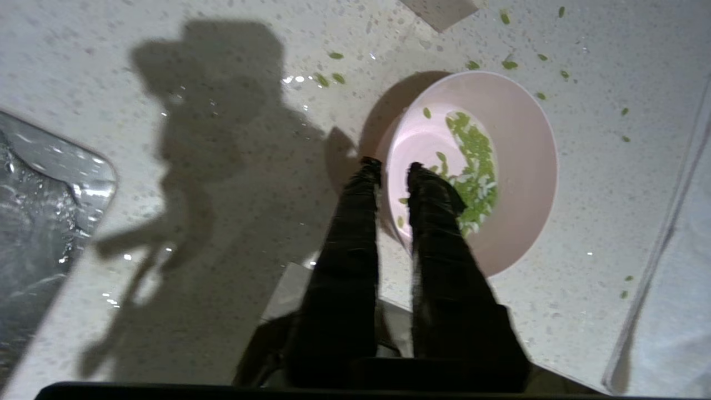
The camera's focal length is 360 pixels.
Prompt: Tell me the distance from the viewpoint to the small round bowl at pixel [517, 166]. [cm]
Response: Close to 24.8cm.

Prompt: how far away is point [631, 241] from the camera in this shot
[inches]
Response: The depth is 13.9in.

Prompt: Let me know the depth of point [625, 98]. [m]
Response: The depth is 0.333m.

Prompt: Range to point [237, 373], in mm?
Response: Close to 218mm.

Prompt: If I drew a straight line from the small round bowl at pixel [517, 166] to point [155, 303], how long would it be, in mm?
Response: 240mm

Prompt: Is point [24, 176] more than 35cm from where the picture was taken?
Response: No.

